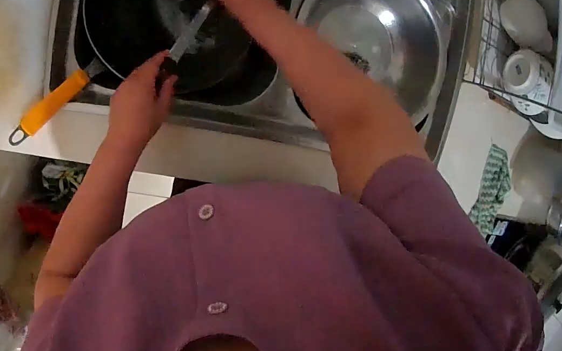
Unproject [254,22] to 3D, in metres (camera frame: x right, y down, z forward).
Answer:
(-0.027, -0.201, 0.403)

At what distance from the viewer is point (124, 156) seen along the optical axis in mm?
360

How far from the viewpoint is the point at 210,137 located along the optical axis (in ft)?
1.646

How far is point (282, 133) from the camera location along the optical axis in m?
0.528

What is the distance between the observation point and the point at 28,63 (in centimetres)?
36.9

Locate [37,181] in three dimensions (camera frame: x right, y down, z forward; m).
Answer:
(-0.818, 0.018, 0.904)

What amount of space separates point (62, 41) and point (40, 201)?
2.641 ft

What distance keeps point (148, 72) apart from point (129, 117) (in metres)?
0.062

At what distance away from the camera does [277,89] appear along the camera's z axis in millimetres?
556

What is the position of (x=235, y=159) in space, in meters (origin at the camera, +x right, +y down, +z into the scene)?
(-0.068, -0.024, 0.497)

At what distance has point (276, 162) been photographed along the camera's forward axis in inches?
19.92

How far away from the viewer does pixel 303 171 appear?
506 millimetres

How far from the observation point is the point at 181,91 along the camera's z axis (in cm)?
63.8

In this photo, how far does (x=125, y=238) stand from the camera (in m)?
0.271
